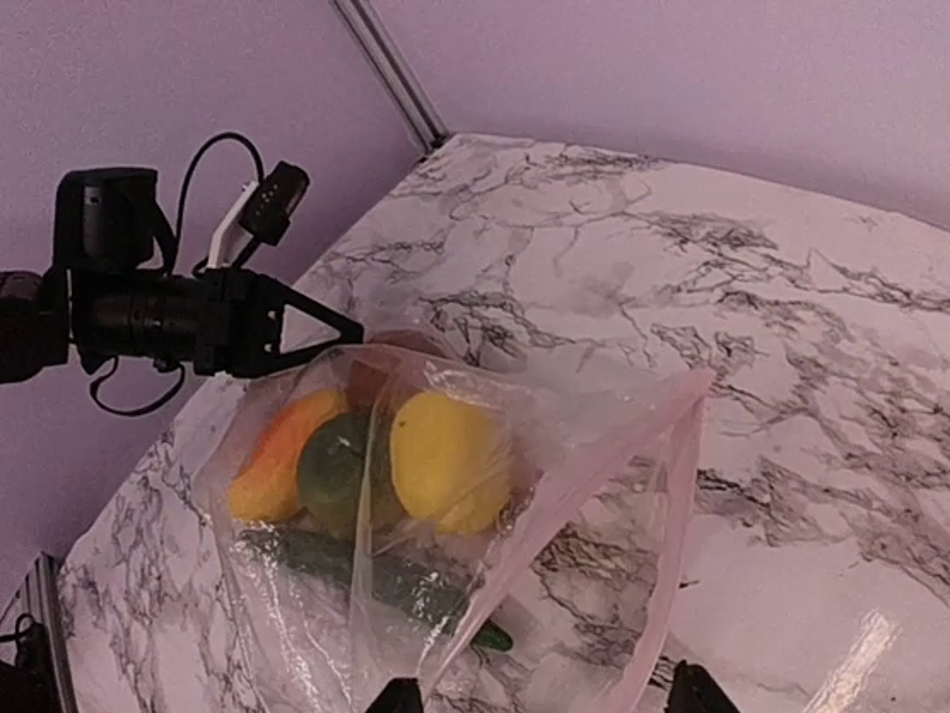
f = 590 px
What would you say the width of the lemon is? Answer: ~62 millimetres
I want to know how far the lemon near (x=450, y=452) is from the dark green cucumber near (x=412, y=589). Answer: ~76 millimetres
